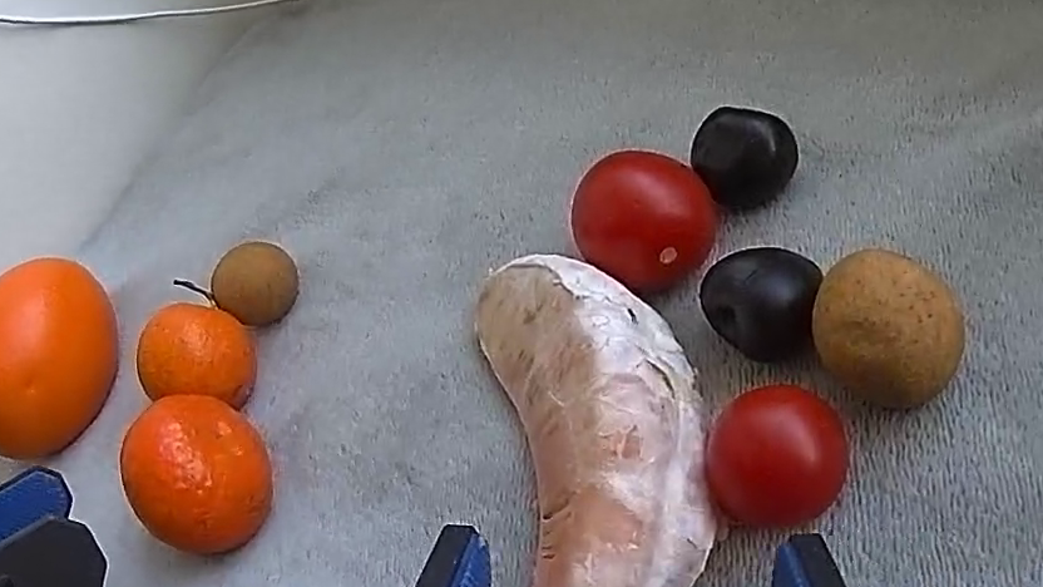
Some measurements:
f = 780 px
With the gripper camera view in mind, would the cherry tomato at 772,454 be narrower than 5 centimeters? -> Yep
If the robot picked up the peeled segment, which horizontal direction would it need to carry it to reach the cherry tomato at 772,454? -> right
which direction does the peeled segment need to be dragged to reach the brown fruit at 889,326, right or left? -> right
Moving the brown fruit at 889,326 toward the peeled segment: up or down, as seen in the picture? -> down
